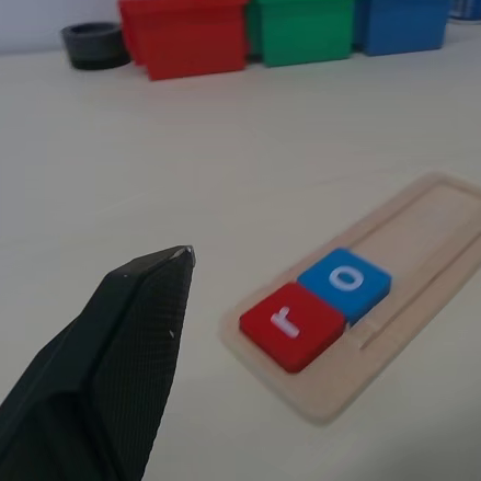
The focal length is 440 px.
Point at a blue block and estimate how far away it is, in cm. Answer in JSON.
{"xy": [343, 278], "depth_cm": 20.3}
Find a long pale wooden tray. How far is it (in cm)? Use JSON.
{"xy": [431, 235], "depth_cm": 24.0}
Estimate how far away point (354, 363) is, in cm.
17.5
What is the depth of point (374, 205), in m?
0.263
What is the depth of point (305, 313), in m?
0.187
